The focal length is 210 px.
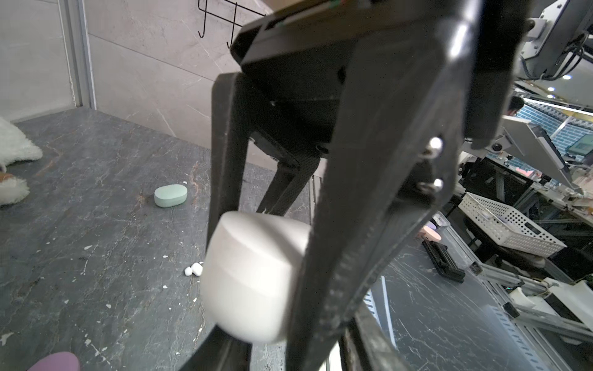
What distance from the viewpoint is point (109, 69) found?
61.2 centimetres

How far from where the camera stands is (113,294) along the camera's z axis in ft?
0.916

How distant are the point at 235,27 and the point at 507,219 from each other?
5.009ft

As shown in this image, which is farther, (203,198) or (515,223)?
(515,223)

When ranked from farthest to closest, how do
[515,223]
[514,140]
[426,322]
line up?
[515,223] → [514,140] → [426,322]

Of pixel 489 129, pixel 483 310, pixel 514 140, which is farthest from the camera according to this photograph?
pixel 514 140

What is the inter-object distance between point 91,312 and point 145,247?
9.9 cm

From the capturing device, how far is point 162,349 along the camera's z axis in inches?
9.92

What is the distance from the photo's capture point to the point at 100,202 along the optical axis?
0.379 meters

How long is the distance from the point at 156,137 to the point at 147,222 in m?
0.321

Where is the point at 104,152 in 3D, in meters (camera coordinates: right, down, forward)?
(-0.447, -0.049, 0.483)

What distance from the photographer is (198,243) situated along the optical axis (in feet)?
1.254

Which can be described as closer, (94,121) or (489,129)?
(489,129)

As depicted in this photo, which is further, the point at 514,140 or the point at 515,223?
the point at 515,223

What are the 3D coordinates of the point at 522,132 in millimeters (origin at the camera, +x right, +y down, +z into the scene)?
(580, -102, 531)

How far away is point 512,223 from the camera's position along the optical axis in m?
1.082

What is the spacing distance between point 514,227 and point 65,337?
5.328 feet

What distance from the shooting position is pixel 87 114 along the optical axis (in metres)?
0.578

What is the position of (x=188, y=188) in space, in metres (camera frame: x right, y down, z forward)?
(-0.253, 0.027, 0.486)

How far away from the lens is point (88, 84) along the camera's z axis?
615 millimetres

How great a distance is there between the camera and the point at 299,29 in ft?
0.205

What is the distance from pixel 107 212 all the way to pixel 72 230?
5.1 cm

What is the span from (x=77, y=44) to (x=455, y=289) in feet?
3.810
